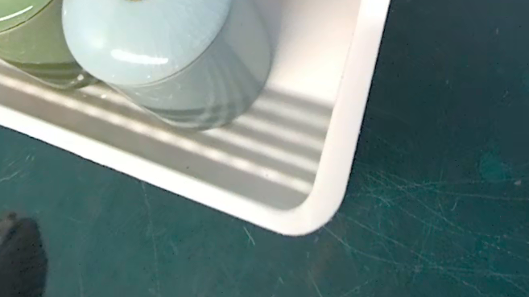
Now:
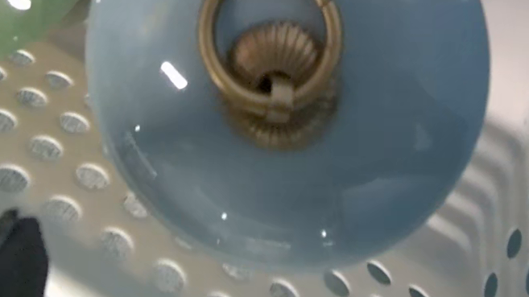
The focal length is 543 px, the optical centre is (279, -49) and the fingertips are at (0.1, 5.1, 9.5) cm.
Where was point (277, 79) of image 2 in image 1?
out of view
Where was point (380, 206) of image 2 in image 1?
[185, 20]
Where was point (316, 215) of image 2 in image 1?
[156, 26]
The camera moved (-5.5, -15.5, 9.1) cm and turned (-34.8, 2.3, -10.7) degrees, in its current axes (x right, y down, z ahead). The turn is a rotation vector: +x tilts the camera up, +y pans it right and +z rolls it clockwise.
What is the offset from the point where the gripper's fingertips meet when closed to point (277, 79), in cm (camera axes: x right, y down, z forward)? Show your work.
Match in image 1: out of view, so can't triangulate
Depth by eye ≈ 9.0 cm
Right of the camera = (x - centre x) * depth / focal length = (277 - 279) * 9.0 / 543 = 0.0 cm
Down from the camera = (y - centre y) * depth / focal length = (79 - (-49)) * 9.0 / 543 = 2.1 cm
From the fingertips = (right, down, depth) - fingertips = (0.0, 2.1, 9.0) - (0.1, 5.1, 9.5) = (-0.1, -3.0, -0.5) cm
Between the fingers? no
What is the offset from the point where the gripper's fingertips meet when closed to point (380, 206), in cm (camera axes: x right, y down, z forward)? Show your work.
Match in image 1: (185, 20)
Lens distortion: small
Corrected for the turn = (185, 20) rotated by (34.8, -2.3, 10.7) degrees = (170, -357)
Disparity in y = -357 - 206 = -563 px
Pixels from centre = -357 - (-49) = -308 px
Depth = (focal length * move down - pixels from centre * move ahead) / disparity = (543 * (-15.5) - (-308) * 9.1) / (-563) = (-8416.5 - (-2802.8)) / (-563) = -5613.7 / (-563) = 10.0 cm
Right of the camera ≈ 1.9 cm
Down from the camera ≈ 4.4 cm
From the fingertips = (right, down, depth) - fingertips = (1.9, 4.4, 10.0) - (0.1, 5.1, 9.5) = (1.8, -0.7, 0.5) cm
Between the fingers? maybe
